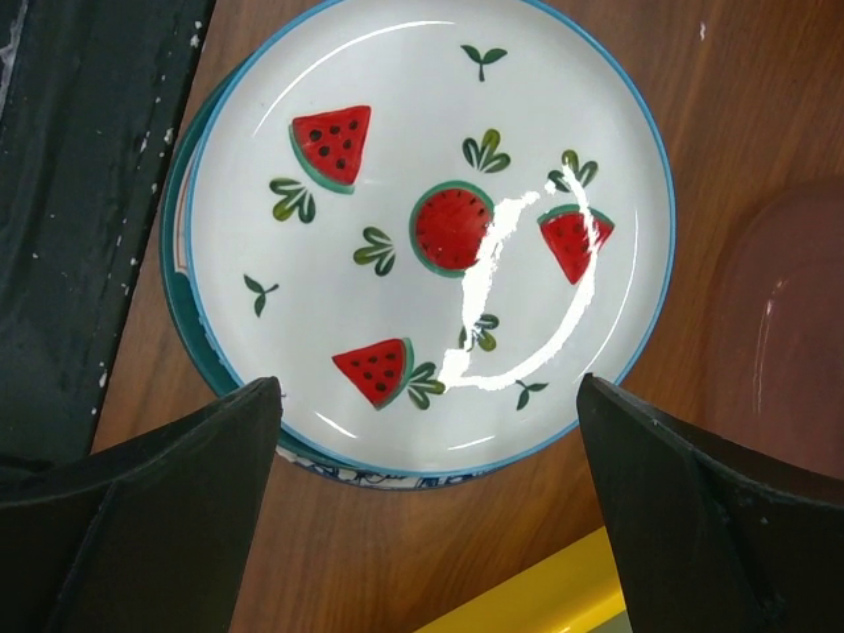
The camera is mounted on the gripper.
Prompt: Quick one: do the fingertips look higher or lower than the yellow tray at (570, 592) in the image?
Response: higher

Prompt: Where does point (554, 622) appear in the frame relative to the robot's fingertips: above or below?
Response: below

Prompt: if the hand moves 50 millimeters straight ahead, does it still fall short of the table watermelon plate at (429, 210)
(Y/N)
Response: Y

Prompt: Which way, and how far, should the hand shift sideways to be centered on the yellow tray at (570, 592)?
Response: 73 millimeters to the right

